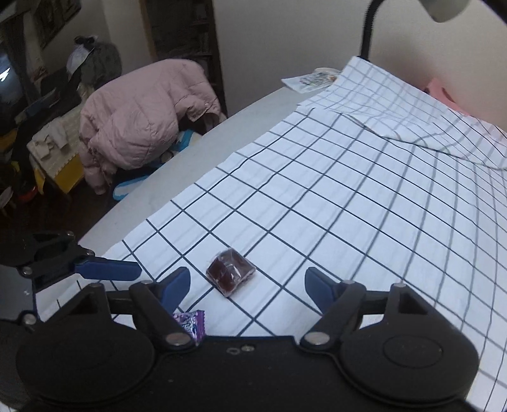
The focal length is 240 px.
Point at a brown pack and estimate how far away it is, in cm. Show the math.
Position in the image: (230, 274)
Edges: (213, 285), (242, 256)
Span in the image = sqrt((242 - 213)^2 + (285 - 256)^2) = 41 px
Physical span ≈ 3.5 cm
Distance = focal length * physical span / span in the image = 240 * 3.5 / 41 = 20.5 cm
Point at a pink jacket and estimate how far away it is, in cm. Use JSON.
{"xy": [139, 111], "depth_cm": 65.7}
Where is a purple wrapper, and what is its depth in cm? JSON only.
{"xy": [189, 323], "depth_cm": 18.0}
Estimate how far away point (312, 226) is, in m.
0.246
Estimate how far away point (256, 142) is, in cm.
35.2
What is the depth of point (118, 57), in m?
1.242
